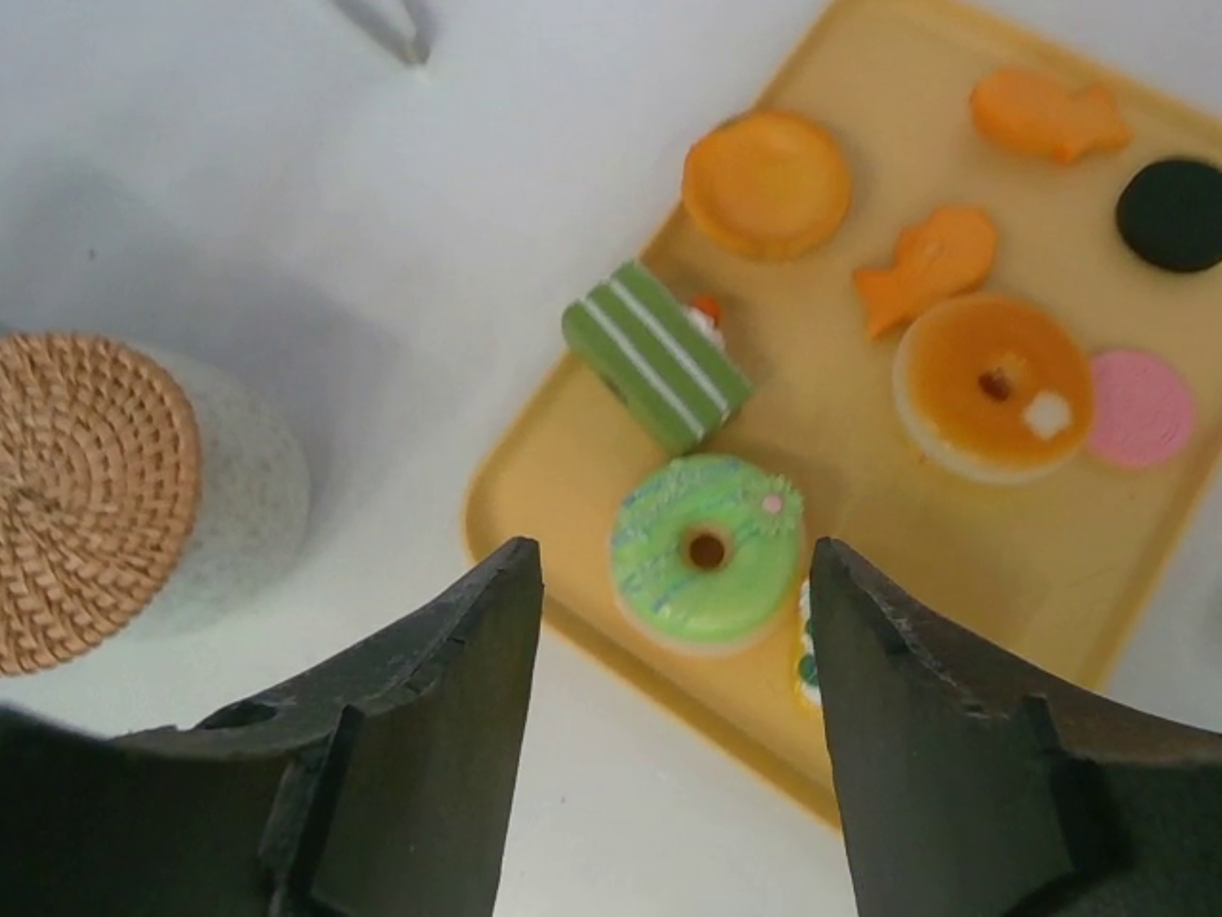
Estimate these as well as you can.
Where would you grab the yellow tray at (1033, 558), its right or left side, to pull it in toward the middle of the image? left
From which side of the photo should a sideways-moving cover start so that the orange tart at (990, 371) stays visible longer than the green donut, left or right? left
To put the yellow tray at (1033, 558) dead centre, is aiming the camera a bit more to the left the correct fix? no
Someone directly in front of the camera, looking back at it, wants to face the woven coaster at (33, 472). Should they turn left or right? right
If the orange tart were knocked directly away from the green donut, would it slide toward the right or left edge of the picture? right
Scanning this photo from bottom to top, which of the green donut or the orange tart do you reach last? the orange tart
